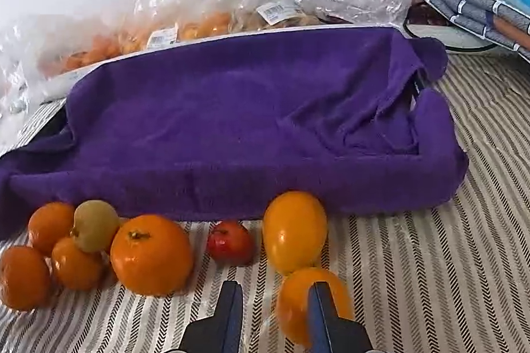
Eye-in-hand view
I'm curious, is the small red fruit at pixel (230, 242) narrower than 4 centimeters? Yes
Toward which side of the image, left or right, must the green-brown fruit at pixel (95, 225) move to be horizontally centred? right
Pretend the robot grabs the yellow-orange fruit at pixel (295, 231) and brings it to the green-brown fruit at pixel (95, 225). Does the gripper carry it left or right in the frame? left
